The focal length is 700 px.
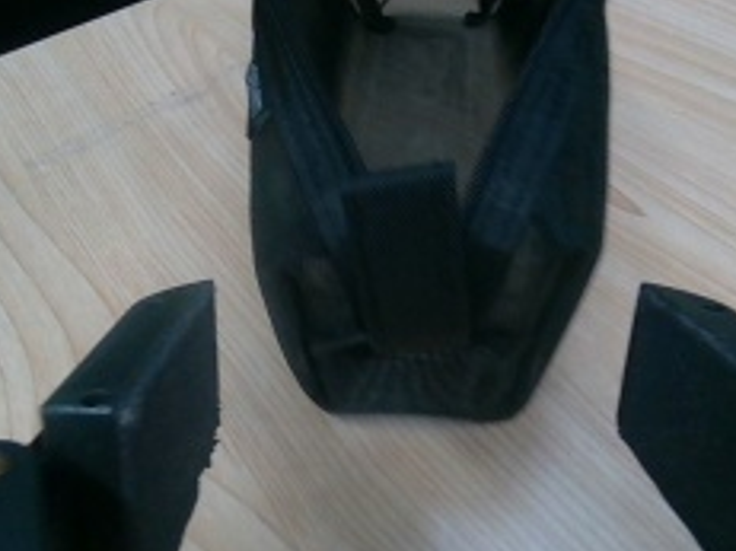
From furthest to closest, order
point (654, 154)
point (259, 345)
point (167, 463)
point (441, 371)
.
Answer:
1. point (654, 154)
2. point (259, 345)
3. point (441, 371)
4. point (167, 463)

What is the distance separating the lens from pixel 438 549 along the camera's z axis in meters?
0.15

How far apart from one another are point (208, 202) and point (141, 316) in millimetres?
148

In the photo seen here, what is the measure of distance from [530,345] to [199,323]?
0.08 m

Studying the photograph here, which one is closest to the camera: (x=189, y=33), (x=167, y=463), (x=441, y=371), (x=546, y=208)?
(x=167, y=463)

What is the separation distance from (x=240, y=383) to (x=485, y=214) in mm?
85

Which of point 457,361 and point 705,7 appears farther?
point 705,7

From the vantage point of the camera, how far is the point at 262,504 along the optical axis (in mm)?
160

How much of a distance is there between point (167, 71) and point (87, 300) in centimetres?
12.2

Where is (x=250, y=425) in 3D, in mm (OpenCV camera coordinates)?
(-30, 38, 174)

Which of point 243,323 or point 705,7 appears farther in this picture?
point 705,7

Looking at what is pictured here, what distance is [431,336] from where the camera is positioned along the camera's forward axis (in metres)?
0.13

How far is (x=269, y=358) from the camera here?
0.19 meters

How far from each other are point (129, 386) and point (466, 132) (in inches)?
7.88

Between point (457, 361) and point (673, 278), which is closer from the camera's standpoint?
point (457, 361)

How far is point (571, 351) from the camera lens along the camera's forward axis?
0.613 ft

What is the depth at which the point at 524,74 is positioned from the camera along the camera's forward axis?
150 millimetres

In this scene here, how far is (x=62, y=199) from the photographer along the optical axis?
0.766 ft

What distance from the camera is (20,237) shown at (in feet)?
0.73

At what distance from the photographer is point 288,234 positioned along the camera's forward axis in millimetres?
134

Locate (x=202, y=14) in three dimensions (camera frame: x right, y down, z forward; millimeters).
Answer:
(-75, -118, 316)

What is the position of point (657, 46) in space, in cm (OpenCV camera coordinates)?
(11.8, -9.4, 28.8)

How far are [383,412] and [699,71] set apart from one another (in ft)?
0.65
